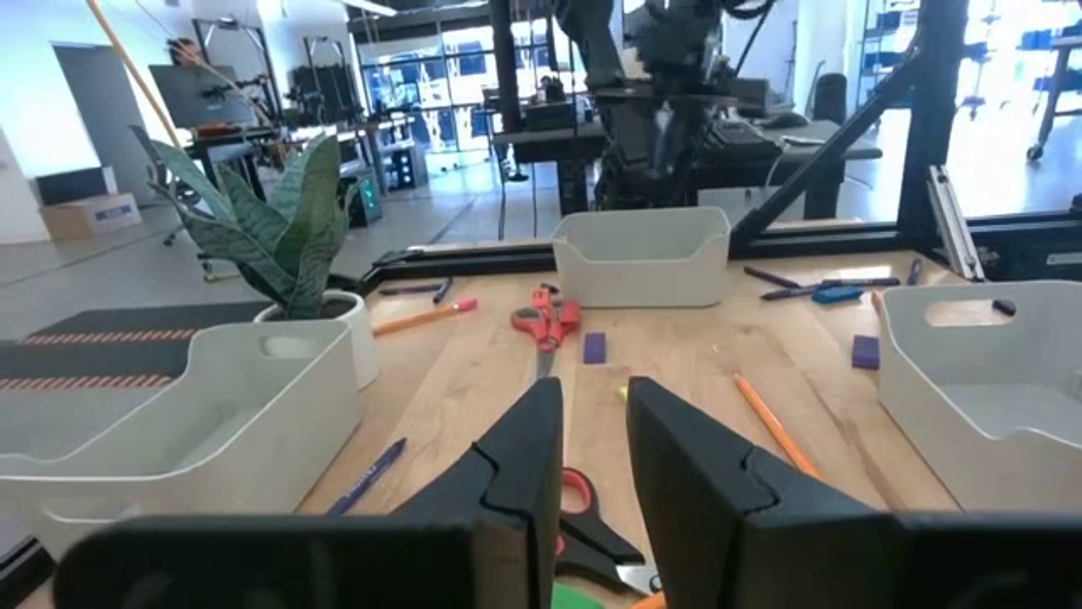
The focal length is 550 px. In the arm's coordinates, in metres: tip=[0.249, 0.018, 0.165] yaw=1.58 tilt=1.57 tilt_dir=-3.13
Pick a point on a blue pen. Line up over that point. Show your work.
Blue pen: pixel (381, 466)
Where the gripper would land: below the image
Offset right in the image ~ -0.144 m
Offset up in the image ~ 0.227 m
Image right, in the arm's axes = (cos(yaw), sin(yaw)) = (cos(1.58), sin(1.58)) = (-0.009, 1.000)
Image up, in the arm's axes = (-sin(yaw), cos(yaw)) = (-1.000, -0.009)
Move = offset right * image right + offset up * image up = -0.144 * (-0.009, 1.000) + 0.227 * (-1.000, -0.009) = (-0.226, -0.146) m
Target = tip + move = (0.249, 0.018) + (-0.226, -0.146) = (0.023, -0.128) m
Length of the move = sqrt((-0.226)**2 + (-0.146)**2) = 0.269 m
Already lined up (within 0.02 m)? 0.269 >= 0.02, so no
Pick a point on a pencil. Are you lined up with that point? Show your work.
Pencil: pixel (746, 388)
Where the gripper would land: below the image
Offset right in the image ~ 0.130 m
Offset up in the image ~ 0.284 m
Image right, in the arm's axes = (cos(yaw), sin(yaw)) = (cos(1.58), sin(1.58)) = (-0.009, 1.000)
Image up, in the arm's axes = (-sin(yaw), cos(yaw)) = (-1.000, -0.009)
Move = offset right * image right + offset up * image up = 0.130 * (-0.009, 1.000) + 0.284 * (-1.000, -0.009) = (-0.285, 0.127) m
Target = tip + move = (0.249, 0.018) + (-0.285, 0.127) = (-0.036, 0.145) m
Length of the move = sqrt((-0.285)**2 + 0.127**2) = 0.312 m
Lined up (within 0.02 m)? 0.312 >= 0.02, so no
